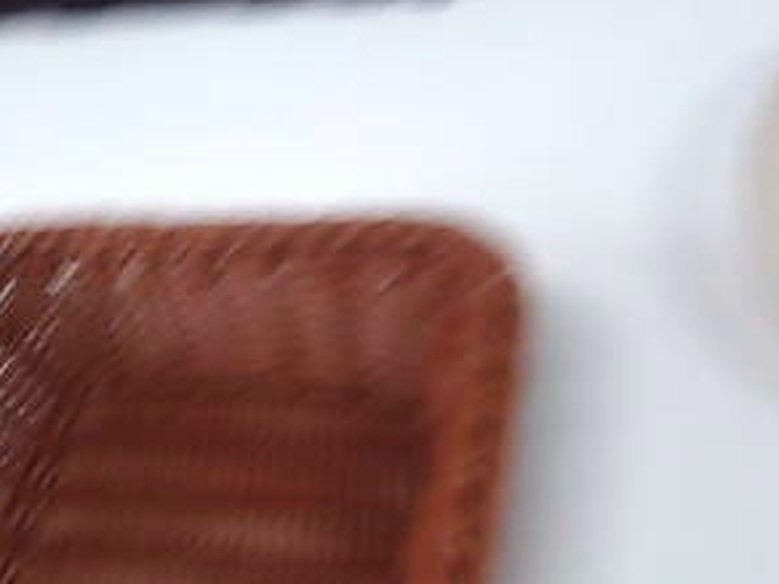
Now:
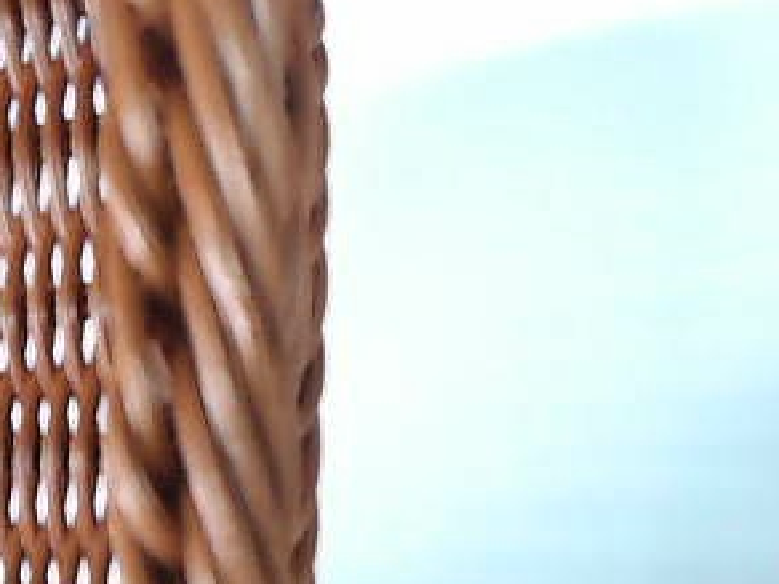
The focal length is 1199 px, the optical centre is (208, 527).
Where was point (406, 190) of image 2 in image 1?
hidden
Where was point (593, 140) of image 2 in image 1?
hidden
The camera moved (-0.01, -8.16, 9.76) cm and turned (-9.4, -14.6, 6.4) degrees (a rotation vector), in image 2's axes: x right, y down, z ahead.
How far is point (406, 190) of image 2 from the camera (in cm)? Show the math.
Match in image 1: hidden, so can't triangulate
Depth ~ 35.0 cm
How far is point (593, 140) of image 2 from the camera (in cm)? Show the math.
Match in image 1: hidden, so can't triangulate
Depth ~ 32.2 cm
